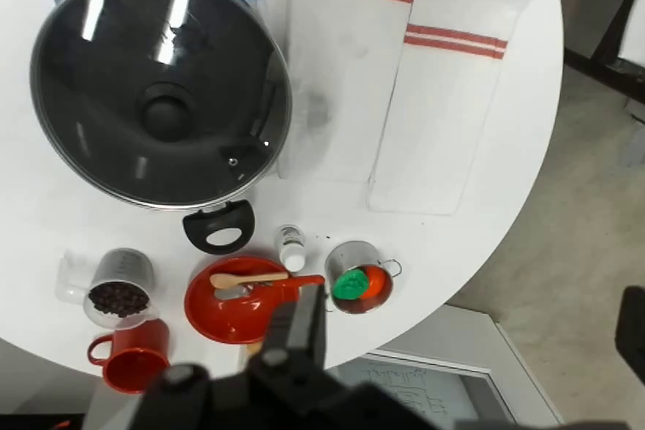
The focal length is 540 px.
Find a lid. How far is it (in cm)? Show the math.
Location: (113, 96)
Opposite edges: (31, 94), (289, 94)
Span in the image = 289 - 31 = 258 px
True span ≈ 24.0 cm
Depth = focal length × true span / span in the image = 540 × 24.0 / 258 = 50.2 cm
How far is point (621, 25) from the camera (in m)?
1.004
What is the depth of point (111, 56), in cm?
51.2
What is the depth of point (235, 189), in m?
0.579
